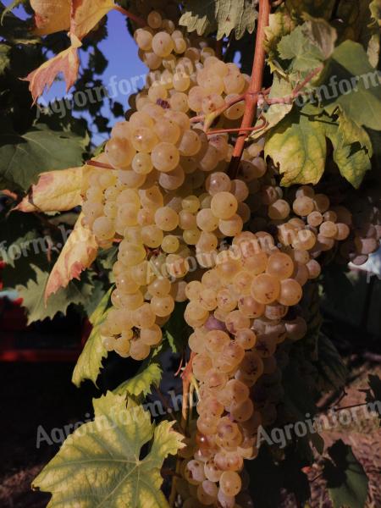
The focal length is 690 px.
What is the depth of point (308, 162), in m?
0.369
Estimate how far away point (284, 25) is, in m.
0.362
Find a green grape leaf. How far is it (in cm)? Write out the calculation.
Position in the image: (112, 460)
Opposite edges: (42, 490), (173, 422)
Apparent span = √((173 - 42)² + (490 - 422)²) = 148 px
Physical span ≈ 8.7 cm
Distance = focal length · physical span / apparent span = 690 · 8.7 / 148 = 40.6 cm
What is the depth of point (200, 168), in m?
0.358
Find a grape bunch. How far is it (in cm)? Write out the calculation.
Position in the image: (167, 186)
Opposite edges: (136, 359), (195, 39)
Apparent span = √((195 - 136)² + (359 - 39)²) = 325 px
Physical span ≈ 17.6 cm
Distance = focal length · physical span / apparent span = 690 · 17.6 / 325 = 37.4 cm
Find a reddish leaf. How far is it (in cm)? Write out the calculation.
Position in the image: (73, 258)
Opposite edges: (46, 300), (90, 229)
Apparent span = √((90 - 46)² + (300 - 229)²) = 84 px
Physical span ≈ 5.3 cm
Distance = focal length · physical span / apparent span = 690 · 5.3 / 84 = 43.5 cm
